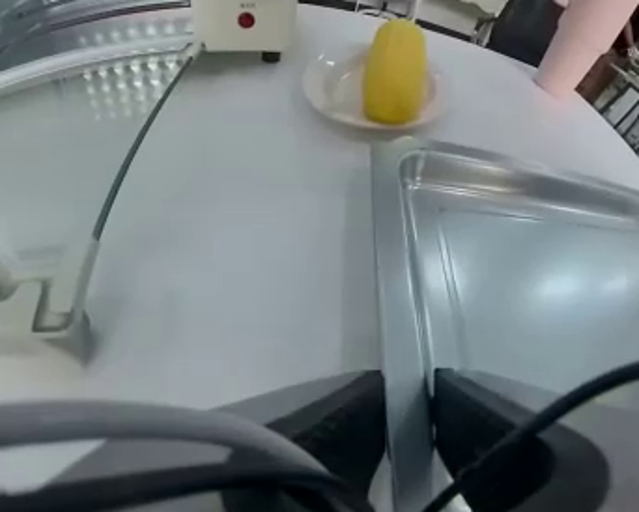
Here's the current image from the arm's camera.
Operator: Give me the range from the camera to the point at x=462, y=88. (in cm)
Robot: It's about 26.3 cm away.
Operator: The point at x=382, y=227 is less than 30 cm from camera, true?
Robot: Yes
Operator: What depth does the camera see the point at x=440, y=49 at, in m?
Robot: It's roughly 0.343 m from the lens.
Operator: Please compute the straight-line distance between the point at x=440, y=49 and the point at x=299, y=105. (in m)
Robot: Somewhere around 0.314 m.
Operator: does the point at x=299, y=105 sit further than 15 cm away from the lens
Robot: Yes
